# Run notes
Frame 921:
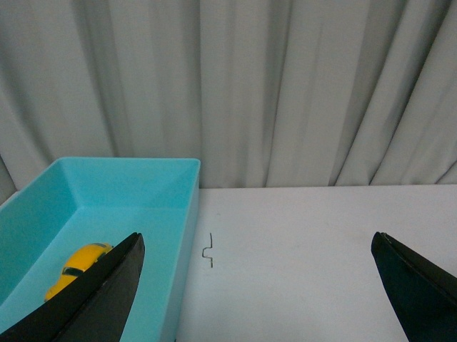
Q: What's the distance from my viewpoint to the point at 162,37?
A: 40.7 cm.
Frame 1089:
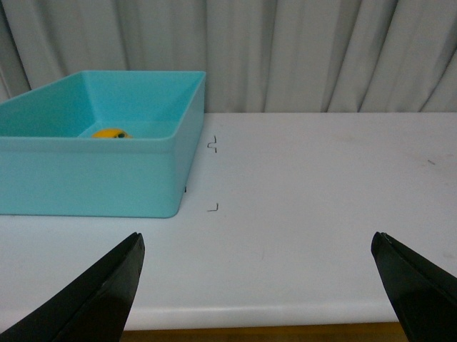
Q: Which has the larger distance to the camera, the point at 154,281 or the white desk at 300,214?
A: The white desk at 300,214.
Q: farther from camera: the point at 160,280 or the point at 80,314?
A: The point at 160,280.
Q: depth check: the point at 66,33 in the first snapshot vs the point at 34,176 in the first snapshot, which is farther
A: The point at 34,176 in the first snapshot.
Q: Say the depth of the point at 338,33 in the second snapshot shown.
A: 52.7 cm.
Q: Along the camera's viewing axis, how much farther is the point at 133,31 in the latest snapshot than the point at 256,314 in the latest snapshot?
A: 26.7 cm.
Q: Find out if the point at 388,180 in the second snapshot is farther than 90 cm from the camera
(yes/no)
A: No.
